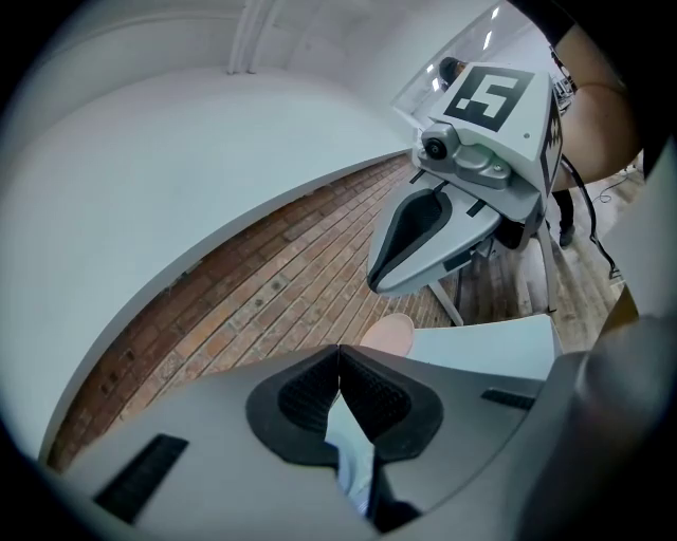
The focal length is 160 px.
[request] Camera-to-pink plate at pixel (388, 334) range?
[reply] Around 65.5 centimetres
[request] The point at (425, 154) and the point at (296, 209): which one is nearer to the camera?
[reply] The point at (425, 154)
[request] Say which is more distant from the camera: the point at (358, 263) or the point at (196, 256).
[reply] The point at (358, 263)
[request] What's the 3D distance the pink plate at pixel (388, 334) to the point at (296, 209)?
[reply] Around 74.3 centimetres
[request] I'm checking: the point at (318, 313) further than 26 centimetres from the camera? Write 1 for yes and 0 for no.
[reply] 1
[request] Guess how far the point at (395, 349) is from the lens.
[reply] Around 55.8 centimetres
